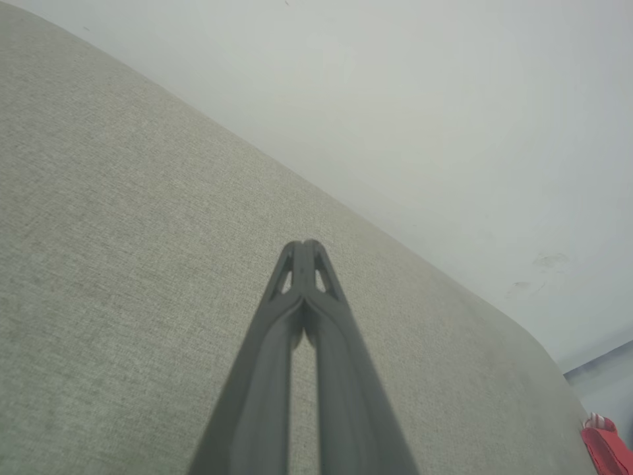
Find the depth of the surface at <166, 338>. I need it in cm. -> 18.7cm
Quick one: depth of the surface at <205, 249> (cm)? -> 24.7cm
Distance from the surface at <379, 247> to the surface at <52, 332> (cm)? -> 37.0cm
